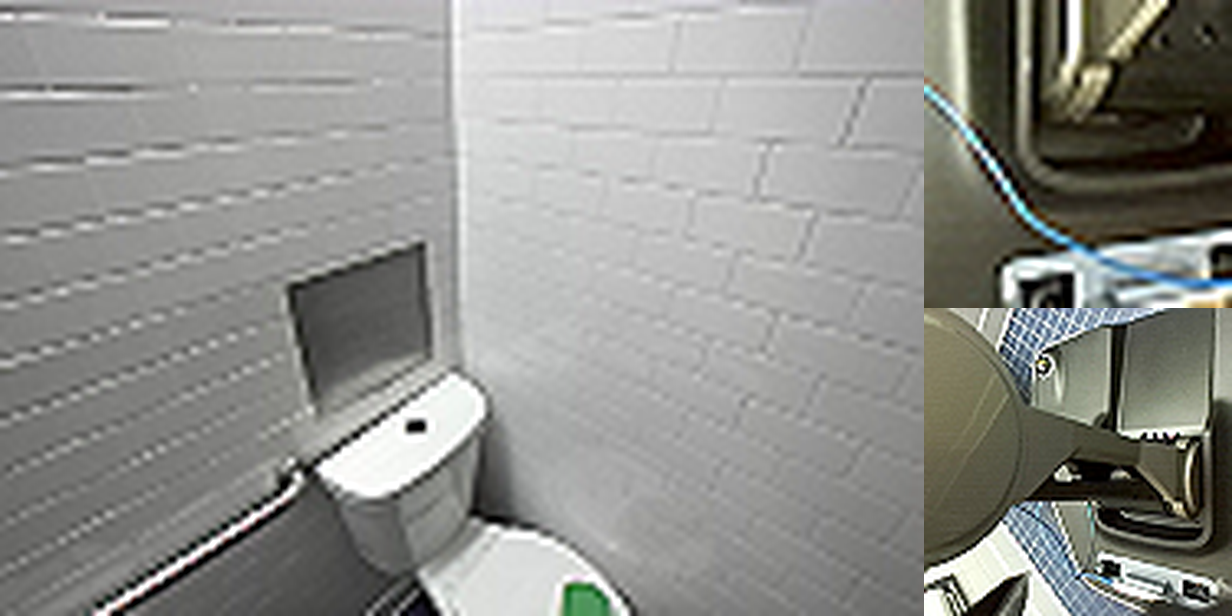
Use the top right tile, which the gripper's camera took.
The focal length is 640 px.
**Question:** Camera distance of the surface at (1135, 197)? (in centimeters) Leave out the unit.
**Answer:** 49.1

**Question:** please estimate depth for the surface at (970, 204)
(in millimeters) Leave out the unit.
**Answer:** 440

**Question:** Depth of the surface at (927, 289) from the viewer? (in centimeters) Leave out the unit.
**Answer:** 42.7

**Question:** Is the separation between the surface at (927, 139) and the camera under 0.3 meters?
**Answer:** Nope.

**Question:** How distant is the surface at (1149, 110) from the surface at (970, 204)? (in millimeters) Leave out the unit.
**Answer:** 137

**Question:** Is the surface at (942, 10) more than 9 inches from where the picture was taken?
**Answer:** Yep.

